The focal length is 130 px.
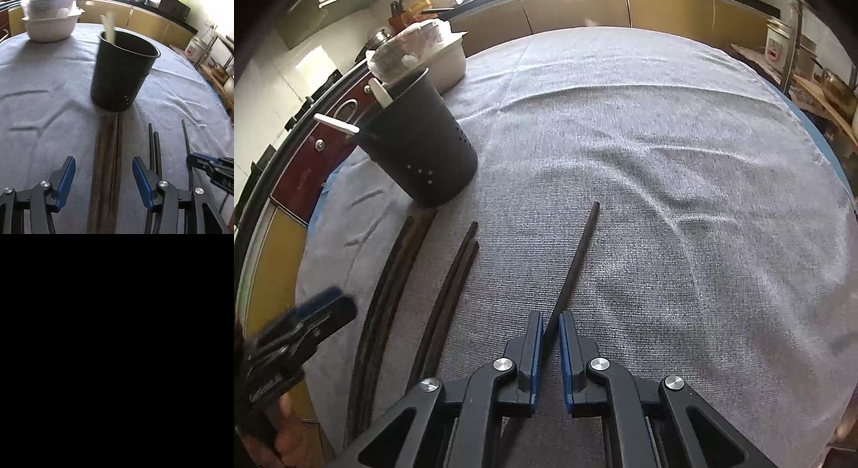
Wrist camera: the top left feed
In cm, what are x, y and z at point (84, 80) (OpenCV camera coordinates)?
(-5.8, -6.7, 22.2)

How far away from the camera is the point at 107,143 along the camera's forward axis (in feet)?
0.537

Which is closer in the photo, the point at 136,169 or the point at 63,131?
the point at 136,169

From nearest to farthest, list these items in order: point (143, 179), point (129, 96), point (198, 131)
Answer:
1. point (143, 179)
2. point (129, 96)
3. point (198, 131)

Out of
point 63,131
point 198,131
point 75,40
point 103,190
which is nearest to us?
point 103,190

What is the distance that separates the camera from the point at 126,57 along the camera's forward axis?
0.411ft

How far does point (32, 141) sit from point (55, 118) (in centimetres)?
4.7

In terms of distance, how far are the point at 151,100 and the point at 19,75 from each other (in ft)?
0.873

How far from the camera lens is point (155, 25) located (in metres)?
0.969

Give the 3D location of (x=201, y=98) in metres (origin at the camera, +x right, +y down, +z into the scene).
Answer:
(0.262, -0.061, 0.332)

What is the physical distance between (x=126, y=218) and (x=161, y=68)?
1.224ft

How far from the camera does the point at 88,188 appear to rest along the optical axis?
125mm

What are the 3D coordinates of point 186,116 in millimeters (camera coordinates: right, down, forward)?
(152, -3, 251)

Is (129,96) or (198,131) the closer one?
(129,96)

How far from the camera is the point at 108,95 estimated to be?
0.569 ft

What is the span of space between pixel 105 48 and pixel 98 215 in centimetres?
18.4

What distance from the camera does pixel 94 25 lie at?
18.62 inches

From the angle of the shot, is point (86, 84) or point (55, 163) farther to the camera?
point (86, 84)

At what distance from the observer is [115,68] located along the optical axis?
5.50 inches

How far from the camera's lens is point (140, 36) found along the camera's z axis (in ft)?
1.732

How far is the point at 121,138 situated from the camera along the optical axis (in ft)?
0.571

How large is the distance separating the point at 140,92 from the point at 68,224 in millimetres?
241

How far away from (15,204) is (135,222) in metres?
0.130
